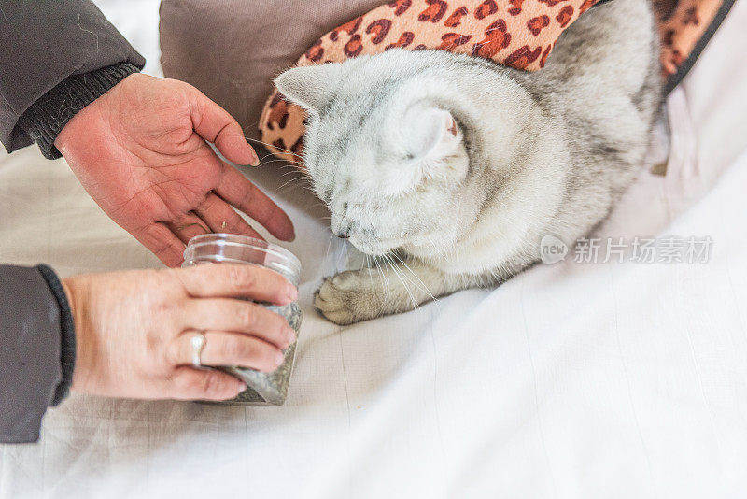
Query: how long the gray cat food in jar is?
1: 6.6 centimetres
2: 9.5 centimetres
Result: 2
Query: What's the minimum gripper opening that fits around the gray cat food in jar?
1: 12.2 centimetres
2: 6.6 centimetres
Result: 2
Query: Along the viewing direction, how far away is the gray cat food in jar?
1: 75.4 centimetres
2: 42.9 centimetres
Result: 2
